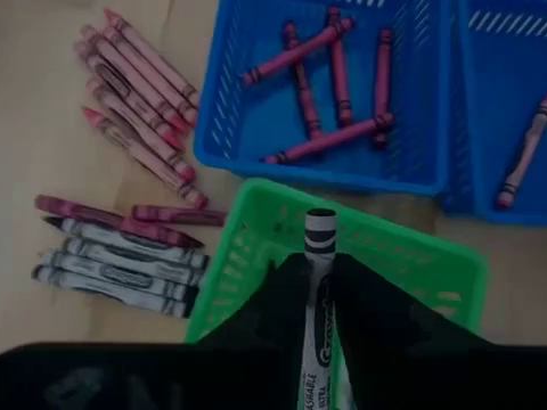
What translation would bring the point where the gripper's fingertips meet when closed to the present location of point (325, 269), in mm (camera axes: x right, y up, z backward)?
(0, 2, 7)

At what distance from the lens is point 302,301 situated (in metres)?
0.08

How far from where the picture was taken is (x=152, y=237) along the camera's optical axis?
204mm

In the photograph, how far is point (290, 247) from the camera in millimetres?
206

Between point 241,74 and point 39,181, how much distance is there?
0.13 metres

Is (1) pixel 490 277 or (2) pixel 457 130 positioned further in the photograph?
(1) pixel 490 277

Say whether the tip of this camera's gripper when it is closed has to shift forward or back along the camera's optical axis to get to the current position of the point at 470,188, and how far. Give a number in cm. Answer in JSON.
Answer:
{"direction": "forward", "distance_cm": 5.8}

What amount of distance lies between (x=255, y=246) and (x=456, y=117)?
0.12 meters

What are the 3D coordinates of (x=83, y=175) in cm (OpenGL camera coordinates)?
(-10.8, 1.6, -21.4)

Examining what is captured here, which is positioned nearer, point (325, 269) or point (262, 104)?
point (325, 269)

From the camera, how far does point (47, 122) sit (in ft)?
0.72

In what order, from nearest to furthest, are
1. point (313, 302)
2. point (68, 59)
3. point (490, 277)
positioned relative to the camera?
point (313, 302), point (490, 277), point (68, 59)

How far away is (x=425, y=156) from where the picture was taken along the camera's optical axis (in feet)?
0.57

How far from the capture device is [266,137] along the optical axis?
22.0 centimetres

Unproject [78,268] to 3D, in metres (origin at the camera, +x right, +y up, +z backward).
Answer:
(-0.103, -0.033, -0.198)

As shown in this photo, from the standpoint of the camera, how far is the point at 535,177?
0.724ft

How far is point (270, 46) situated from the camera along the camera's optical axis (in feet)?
0.77

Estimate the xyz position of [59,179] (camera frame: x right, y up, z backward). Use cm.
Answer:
(-12.1, 1.4, -21.4)

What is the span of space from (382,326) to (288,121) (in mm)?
172

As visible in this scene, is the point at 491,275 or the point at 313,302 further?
the point at 491,275

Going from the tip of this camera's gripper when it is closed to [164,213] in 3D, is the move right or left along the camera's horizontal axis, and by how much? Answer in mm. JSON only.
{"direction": "left", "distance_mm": 74}

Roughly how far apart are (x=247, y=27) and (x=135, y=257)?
145 millimetres

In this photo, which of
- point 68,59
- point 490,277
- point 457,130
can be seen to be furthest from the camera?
point 68,59

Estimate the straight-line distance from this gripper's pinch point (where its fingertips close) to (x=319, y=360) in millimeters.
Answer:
24

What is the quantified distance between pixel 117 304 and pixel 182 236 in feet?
0.16

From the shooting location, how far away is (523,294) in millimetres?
208

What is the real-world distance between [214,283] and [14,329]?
124 millimetres
